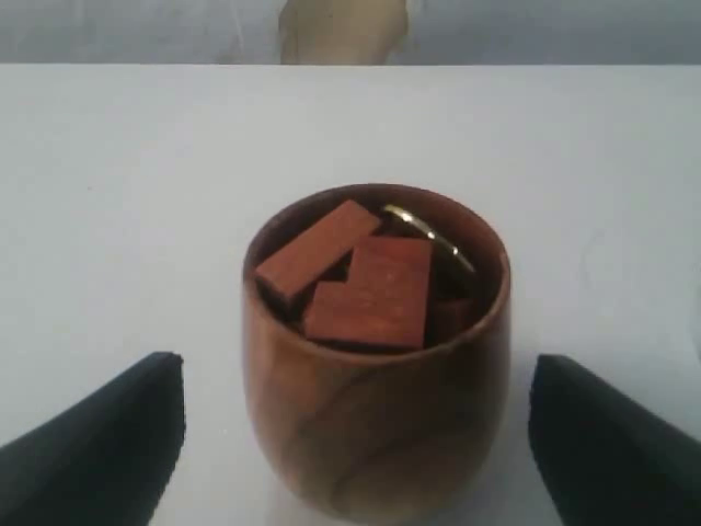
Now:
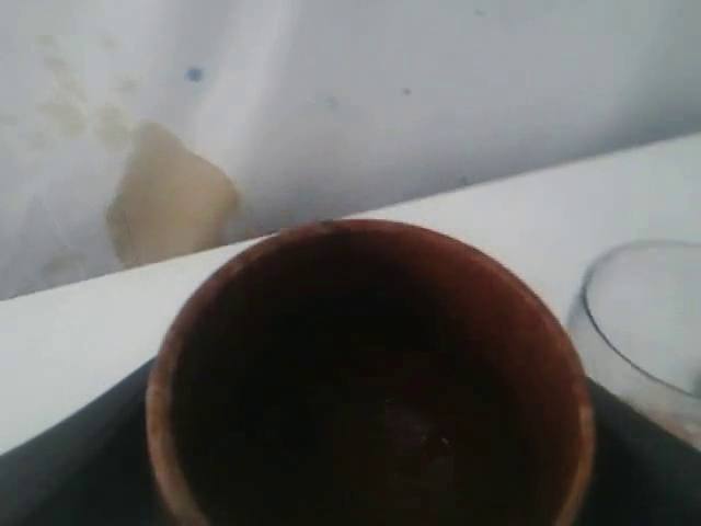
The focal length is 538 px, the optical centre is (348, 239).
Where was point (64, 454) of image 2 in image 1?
on the gripper
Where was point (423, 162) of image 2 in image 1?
[643, 28]
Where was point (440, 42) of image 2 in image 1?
out of view
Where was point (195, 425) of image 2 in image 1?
on the gripper
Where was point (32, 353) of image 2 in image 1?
[179, 99]
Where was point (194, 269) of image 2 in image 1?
[347, 76]
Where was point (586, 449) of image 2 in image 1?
on the gripper
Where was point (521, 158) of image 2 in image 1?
out of view
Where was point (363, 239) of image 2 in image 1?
moved
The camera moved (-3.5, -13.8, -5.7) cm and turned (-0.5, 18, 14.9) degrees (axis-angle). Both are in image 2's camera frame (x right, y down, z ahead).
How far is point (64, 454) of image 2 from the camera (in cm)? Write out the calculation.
Match in image 1: it moves with the camera, so can't triangulate
Depth by eye: about 7.6 cm
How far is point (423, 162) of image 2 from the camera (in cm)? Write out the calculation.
Match in image 1: (643, 28)
Lens distortion: small
With the camera's turn undone = (643, 28) rotated by (0.5, -18, -14.9) degrees = (396, 1)
Disparity in y = 1 - 162 = -161 px
Pixels from centre = 1 - 239 = -238 px
Depth = (focal length * move down - pixels from centre * move ahead) / disparity = (538 * (-13.8) - (-238) * (-5.7)) / (-161) = (-7424.4 - 1356.6) / (-161) = -8781 / (-161) = 54.5 cm
